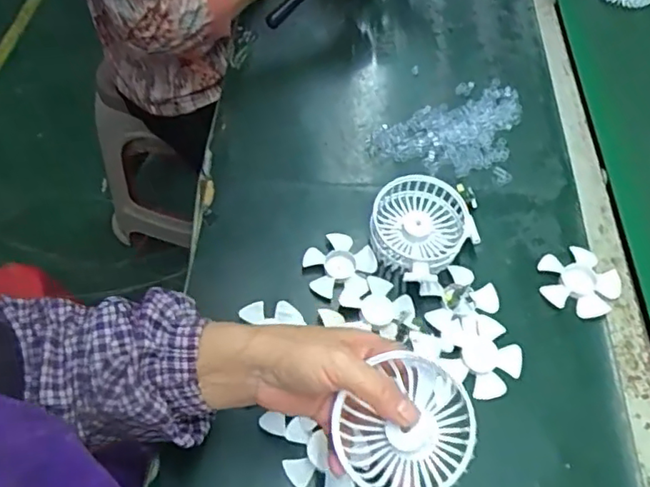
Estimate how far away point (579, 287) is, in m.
0.53
